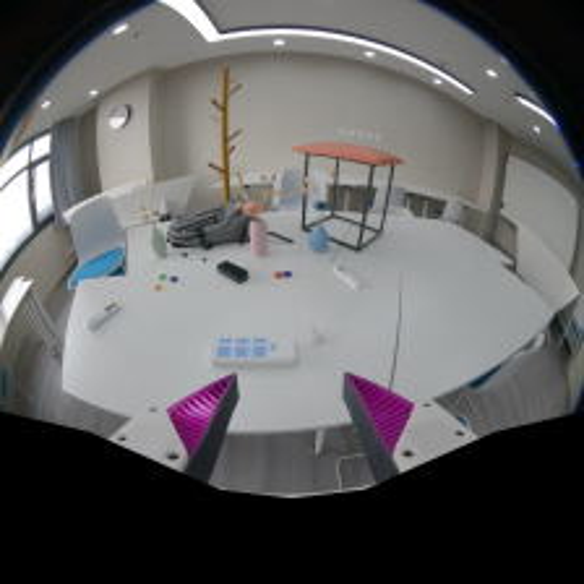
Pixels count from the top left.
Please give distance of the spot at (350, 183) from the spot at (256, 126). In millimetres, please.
It comes to 1398 millimetres.
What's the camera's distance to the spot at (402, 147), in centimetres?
I'd say 248.9 centimetres.
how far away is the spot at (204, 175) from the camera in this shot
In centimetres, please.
It's 264.6 centimetres away.
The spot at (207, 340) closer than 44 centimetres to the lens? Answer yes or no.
no
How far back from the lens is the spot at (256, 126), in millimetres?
Looks like 2292 millimetres.
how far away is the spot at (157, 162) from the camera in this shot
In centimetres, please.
Its depth is about 223.2 centimetres.
